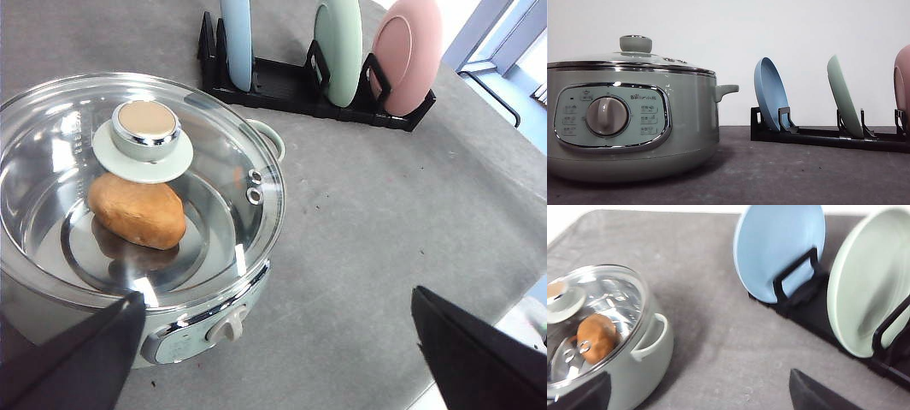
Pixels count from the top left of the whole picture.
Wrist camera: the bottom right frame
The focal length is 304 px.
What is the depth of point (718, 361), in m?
0.513
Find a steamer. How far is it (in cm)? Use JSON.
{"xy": [590, 348], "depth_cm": 48.2}
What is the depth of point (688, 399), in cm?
47.9
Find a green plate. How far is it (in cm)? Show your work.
Position in the image: (869, 281)
Endpoints: (868, 216), (868, 358)
Apparent span = 358 - 216 = 142 px
Real span: about 18.9 cm
Distance from the camera = focal length * real span / apparent span = 304 * 18.9 / 142 = 40.5 cm
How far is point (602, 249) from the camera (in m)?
0.865
